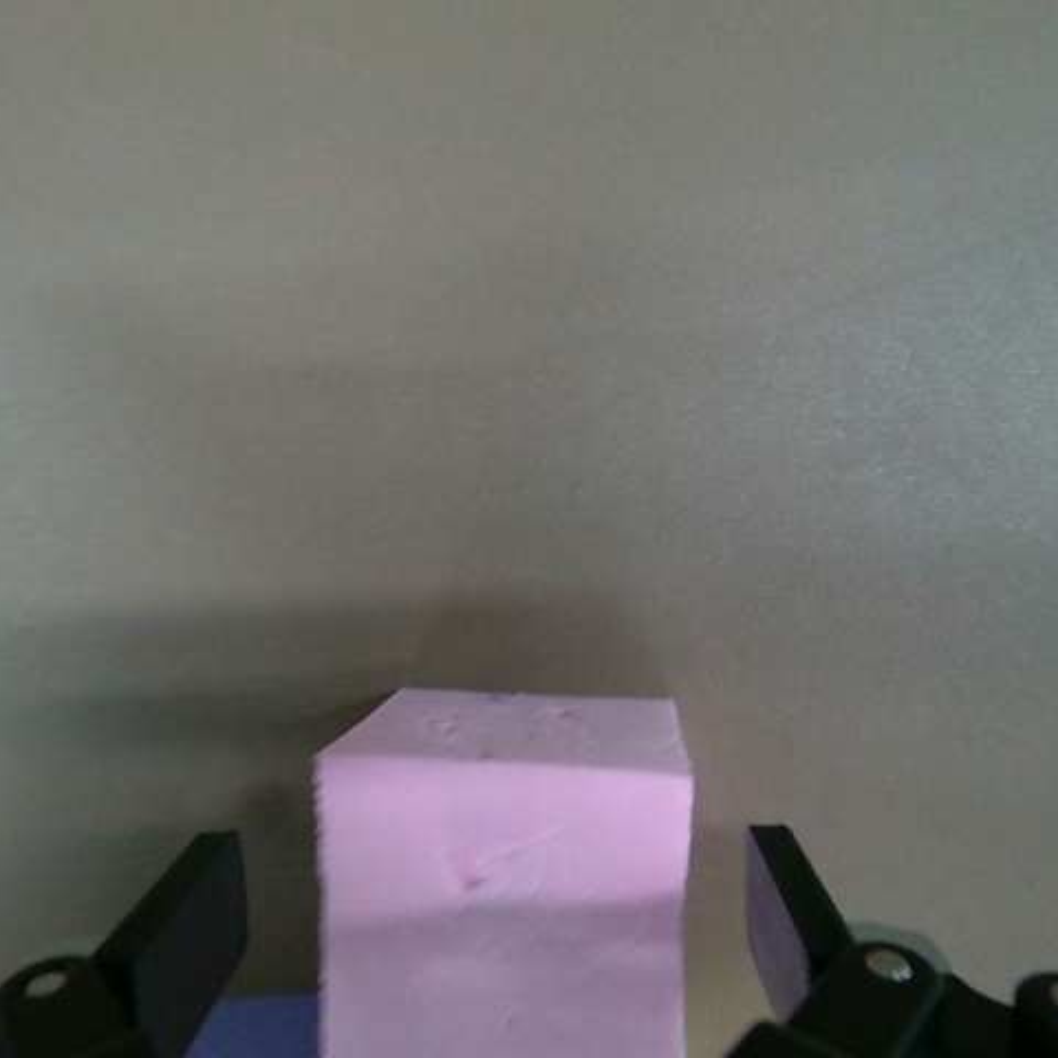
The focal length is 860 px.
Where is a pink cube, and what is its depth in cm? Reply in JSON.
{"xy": [505, 832], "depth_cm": 13.4}
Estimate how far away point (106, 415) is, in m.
0.204
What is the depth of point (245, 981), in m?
0.199
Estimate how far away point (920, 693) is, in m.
0.187
